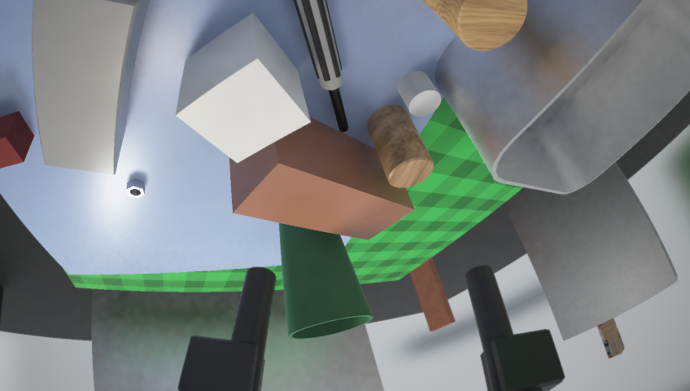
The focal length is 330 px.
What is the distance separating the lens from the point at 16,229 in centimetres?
108.2

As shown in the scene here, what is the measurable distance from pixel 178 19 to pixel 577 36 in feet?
0.590

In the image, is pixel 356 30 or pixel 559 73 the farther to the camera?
pixel 356 30

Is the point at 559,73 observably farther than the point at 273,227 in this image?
No

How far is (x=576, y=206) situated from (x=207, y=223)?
75.52 inches

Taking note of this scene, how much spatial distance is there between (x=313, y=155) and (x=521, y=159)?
0.147 meters

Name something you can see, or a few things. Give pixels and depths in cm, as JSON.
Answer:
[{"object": "screwdriver", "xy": [323, 51], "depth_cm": 14.8}, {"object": "block", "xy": [242, 91], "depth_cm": 12.1}, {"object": "cylinder", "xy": [399, 147], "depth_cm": 19.0}, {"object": "cup", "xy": [319, 284], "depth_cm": 23.4}, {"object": "nut", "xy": [135, 188], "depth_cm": 19.8}, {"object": "cap", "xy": [419, 94], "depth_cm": 17.9}]

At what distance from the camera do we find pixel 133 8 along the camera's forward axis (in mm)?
83

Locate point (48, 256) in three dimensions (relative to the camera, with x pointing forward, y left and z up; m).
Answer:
(1.349, 1.747, -0.357)

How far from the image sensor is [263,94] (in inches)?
4.94

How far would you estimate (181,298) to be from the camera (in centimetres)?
52.6

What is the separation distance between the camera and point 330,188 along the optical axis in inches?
7.22

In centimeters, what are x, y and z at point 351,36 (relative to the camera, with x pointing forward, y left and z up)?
(15.8, -0.3, 8.3)

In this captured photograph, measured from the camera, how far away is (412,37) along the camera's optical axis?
0.166m

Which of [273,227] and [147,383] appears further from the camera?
[147,383]

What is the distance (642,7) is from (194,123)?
0.332 m

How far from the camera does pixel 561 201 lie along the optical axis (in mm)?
1631

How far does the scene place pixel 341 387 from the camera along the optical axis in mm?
566
